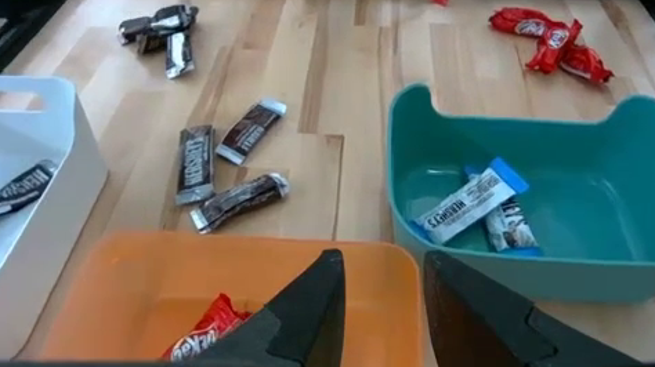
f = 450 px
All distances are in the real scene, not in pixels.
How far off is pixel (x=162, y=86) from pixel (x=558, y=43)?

40.5 cm

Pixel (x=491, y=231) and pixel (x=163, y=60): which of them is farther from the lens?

Pixel (x=163, y=60)

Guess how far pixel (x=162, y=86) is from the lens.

45.4 cm

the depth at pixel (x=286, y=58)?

48.2 cm

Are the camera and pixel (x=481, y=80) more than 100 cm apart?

No

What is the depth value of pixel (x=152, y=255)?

27.5 cm

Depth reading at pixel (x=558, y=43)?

44.9 cm

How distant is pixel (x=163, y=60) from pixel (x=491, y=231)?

37.4 cm

